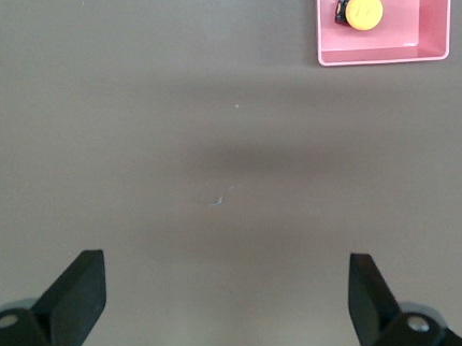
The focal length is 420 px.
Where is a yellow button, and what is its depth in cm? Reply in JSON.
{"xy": [364, 8], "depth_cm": 43.2}
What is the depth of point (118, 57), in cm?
52.7
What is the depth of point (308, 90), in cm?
53.6
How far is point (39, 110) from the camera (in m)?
0.543
